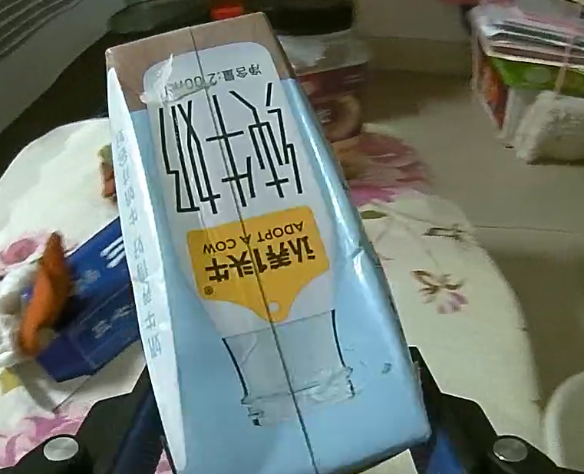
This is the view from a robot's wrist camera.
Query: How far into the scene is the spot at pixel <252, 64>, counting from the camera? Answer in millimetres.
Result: 112 mm.
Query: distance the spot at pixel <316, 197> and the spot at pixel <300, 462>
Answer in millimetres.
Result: 54 mm.
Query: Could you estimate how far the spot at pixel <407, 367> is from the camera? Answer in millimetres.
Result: 89 mm.
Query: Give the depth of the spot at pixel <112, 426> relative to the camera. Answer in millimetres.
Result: 82 mm.
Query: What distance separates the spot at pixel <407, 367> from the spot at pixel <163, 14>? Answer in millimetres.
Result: 361 mm.
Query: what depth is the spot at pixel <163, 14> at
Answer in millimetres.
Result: 352 mm.
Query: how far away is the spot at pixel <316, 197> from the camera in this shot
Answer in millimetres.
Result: 100 mm.
